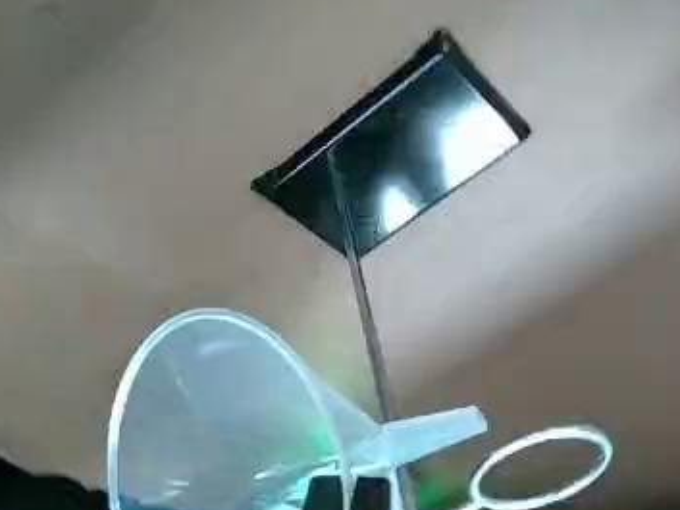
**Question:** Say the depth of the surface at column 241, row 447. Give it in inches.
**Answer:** 8.9

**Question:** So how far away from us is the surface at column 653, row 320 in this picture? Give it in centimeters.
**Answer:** 86.6

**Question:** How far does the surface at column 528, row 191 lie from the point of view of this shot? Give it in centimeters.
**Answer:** 69.9

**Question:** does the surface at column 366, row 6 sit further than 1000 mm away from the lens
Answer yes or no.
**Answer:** No

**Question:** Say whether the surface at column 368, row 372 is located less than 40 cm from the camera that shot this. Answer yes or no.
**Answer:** No

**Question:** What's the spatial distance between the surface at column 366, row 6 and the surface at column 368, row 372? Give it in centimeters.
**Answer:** 44.2

